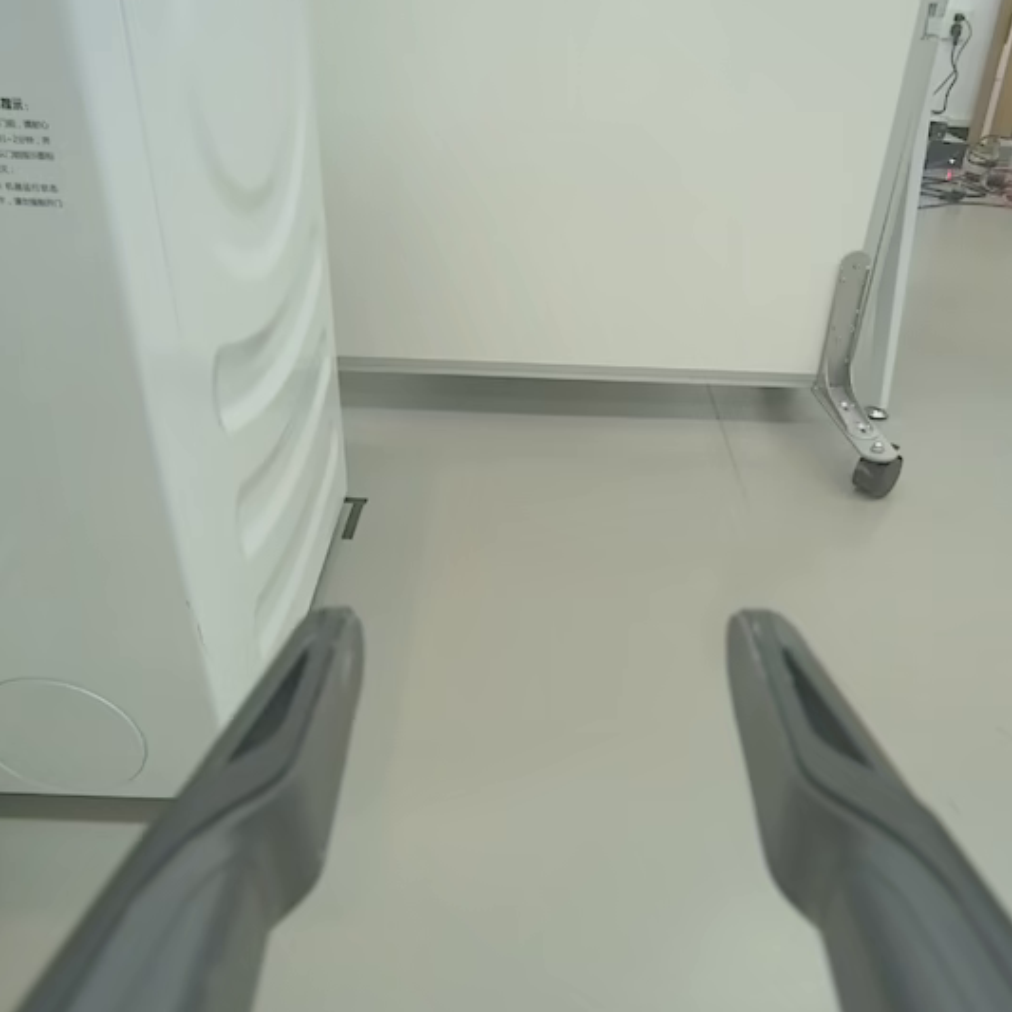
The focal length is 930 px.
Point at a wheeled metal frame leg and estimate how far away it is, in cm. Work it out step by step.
Position in the image: (881, 460)
Edges: (837, 278), (870, 496)
Span in pixels = sqrt((870 - 837)^2 + (496 - 278)^2) = 220 px
Physical span: about 26.8 cm
Distance = focal length * physical span / span in pixels = 930 * 26.8 / 220 = 113.3 cm
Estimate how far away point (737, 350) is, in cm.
114.7
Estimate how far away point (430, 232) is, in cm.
106.0
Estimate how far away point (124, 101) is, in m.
0.427
